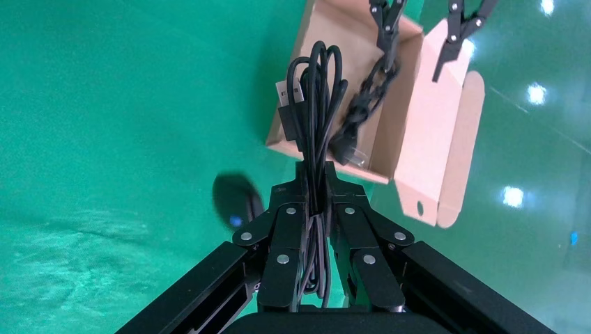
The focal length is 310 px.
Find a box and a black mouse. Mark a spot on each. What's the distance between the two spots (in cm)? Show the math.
Box: at (417, 135), depth ≈ 49.7 cm
Black mouse: at (237, 197), depth ≈ 38.2 cm
Offset across the image ≈ 28.8 cm
Depth offset = 49.7 - 38.2 = 11.5 cm
Distance = √(offset across the image² + depth offset²) = √(28.8² + 11.5²) = 31.0 cm
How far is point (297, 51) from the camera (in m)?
0.402
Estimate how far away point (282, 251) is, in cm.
9.1
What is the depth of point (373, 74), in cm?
44.7
